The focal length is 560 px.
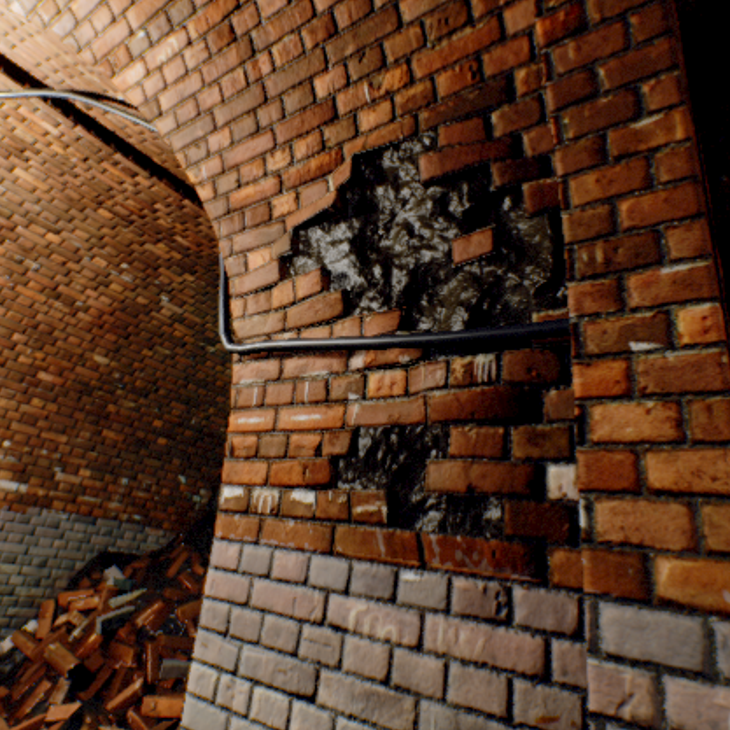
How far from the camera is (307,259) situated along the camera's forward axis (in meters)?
2.05

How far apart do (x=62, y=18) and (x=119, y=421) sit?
471cm

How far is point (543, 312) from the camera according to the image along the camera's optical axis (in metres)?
1.46

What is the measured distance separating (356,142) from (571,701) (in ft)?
5.50

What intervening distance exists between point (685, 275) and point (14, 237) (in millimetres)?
5335

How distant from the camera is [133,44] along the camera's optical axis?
2.38 m

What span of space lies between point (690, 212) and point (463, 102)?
0.82 metres

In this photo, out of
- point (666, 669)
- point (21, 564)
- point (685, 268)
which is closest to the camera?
point (666, 669)

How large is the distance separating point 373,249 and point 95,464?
5516mm

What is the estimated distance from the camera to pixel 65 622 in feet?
16.5

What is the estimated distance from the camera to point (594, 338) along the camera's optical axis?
120 cm

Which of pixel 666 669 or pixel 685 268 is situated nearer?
pixel 666 669

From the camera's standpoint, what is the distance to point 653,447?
1.09m

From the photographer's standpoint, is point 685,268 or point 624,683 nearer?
point 624,683

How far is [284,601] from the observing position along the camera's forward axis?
1.76 m

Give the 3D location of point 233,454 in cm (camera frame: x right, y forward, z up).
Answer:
(-49, 209, -32)

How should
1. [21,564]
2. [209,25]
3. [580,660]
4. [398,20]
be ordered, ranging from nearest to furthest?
1. [580,660]
2. [398,20]
3. [209,25]
4. [21,564]

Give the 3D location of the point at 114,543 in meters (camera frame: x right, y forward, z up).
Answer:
(-2.85, 6.40, -1.99)

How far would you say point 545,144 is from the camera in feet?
5.10

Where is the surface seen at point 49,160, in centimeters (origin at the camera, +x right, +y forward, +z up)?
(-241, 401, 157)

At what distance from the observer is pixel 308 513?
1803mm

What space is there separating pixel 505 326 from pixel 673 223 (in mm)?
458

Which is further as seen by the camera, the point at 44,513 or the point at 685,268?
the point at 44,513
